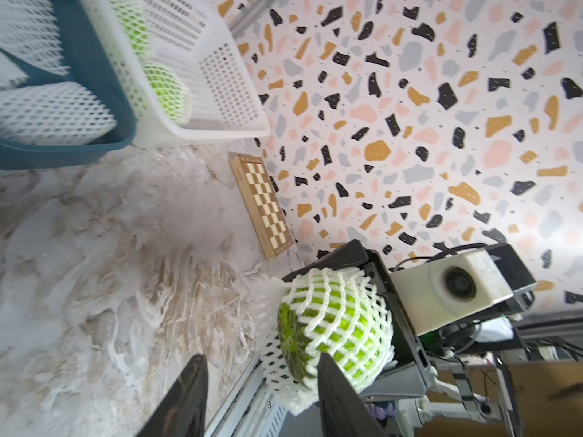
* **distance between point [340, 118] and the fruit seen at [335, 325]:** 26.3 inches.
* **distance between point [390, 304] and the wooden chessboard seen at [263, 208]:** 16.0 inches.
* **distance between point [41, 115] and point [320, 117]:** 25.0 inches.
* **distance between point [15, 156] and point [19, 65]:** 5.1 inches.
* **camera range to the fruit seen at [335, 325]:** 5.7 inches.
